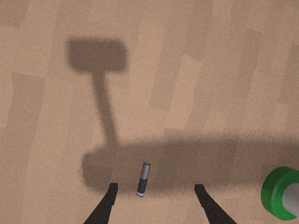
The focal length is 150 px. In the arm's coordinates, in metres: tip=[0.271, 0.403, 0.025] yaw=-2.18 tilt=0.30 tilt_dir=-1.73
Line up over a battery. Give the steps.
Battery: pixel (143, 179)
Spot straight below the gripper: (144, 168)
Offset right in the picture ≈ -0.002 m
Offset up in the picture ≈ -0.015 m
Picture right, in the arm's axes = (cos(yaw), sin(yaw)) = (cos(-2.18), sin(-2.18)) = (-0.572, -0.820)
Picture up, in the arm's axes = (-sin(yaw), cos(yaw)) = (0.820, -0.572)
Move = offset right * picture right + offset up * picture up = -0.002 * (-0.572, -0.820) + (-0.015) * (0.820, -0.572) = (-0.011, 0.010) m
Target = tip + move = (0.271, 0.403) + (-0.011, 0.010) = (0.260, 0.413) m
Distance to move = sqrt((-0.011)^2 + 0.010^2) = 0.015 m
Already lined up (within 0.02 m)? 0.015 < 0.02, so yes
